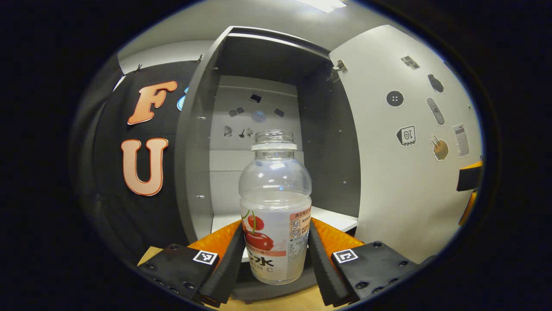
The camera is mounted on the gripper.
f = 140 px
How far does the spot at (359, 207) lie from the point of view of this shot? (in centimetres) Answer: It's 28.1 cm away.
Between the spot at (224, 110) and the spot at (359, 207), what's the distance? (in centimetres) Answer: ~55.3 cm
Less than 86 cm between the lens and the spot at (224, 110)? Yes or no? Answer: Yes
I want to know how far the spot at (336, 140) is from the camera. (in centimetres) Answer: About 37.8 cm from the camera.
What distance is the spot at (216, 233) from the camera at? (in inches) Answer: Looks like 3.9 in.
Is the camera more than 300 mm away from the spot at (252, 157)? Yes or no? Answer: Yes
